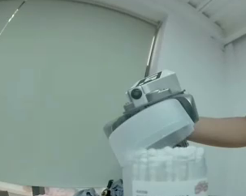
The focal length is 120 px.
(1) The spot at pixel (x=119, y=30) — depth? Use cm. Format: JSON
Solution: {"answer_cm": 150.0}
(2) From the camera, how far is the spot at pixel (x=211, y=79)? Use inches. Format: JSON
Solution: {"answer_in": 50.6}
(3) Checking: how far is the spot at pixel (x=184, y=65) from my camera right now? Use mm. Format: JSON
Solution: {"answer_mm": 1251}
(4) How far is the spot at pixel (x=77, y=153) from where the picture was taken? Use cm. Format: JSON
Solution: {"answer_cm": 110.6}
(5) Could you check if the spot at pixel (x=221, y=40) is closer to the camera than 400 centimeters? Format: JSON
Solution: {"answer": true}
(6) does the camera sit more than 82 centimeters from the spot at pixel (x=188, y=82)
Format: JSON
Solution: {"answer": true}
